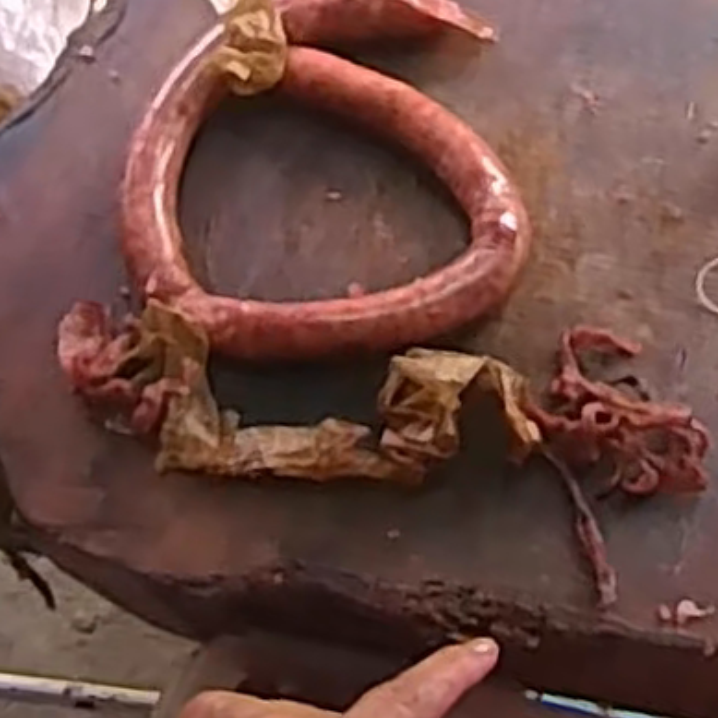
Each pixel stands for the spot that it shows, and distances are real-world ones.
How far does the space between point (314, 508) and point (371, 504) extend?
0.073 ft

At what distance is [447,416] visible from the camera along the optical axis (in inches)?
18.60

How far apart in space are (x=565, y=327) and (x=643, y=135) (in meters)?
0.103

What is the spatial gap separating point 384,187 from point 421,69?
0.065 meters

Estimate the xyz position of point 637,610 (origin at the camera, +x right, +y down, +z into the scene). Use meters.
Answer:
(0.103, 0.093, 0.455)

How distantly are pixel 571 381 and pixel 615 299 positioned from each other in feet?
0.155

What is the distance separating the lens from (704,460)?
0.478 meters

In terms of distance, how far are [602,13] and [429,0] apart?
0.082m

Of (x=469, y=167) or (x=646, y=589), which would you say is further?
(x=469, y=167)

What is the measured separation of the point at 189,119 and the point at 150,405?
136 millimetres

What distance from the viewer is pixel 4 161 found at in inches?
22.23

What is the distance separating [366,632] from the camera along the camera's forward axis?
1.547 feet

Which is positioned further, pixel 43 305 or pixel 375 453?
pixel 43 305

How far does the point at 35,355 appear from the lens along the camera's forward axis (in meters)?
0.526

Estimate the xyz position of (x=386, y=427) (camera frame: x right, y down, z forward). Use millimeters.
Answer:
(11, 27, 486)

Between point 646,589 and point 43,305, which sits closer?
point 646,589

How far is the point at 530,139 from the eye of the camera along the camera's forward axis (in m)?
0.556

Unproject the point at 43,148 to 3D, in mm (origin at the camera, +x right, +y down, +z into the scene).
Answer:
(-138, -92, 566)

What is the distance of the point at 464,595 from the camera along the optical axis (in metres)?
0.466

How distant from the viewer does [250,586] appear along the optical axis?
47.3 cm

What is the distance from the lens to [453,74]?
57.3cm
